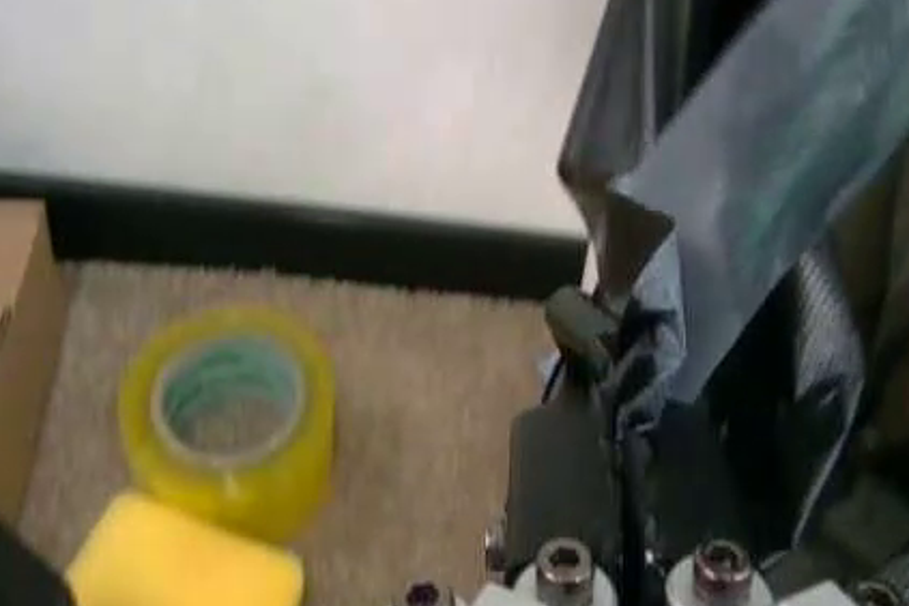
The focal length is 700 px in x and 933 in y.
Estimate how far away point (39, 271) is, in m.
0.44
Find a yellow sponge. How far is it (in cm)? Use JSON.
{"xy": [185, 602], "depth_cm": 35.6}
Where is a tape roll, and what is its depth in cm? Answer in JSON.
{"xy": [220, 359], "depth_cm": 44.8}
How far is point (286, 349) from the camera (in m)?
0.45
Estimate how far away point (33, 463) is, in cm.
41.5
